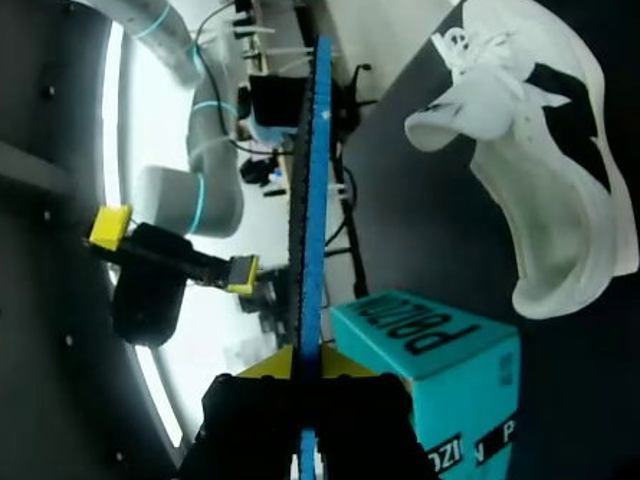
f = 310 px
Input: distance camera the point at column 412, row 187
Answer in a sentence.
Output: Along the camera's viewing axis, the point at column 412, row 187 is 0.52m out.
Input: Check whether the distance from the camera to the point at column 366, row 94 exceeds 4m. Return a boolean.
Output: False
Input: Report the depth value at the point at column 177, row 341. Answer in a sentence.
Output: The camera sees the point at column 177, row 341 at a depth of 2.97m.
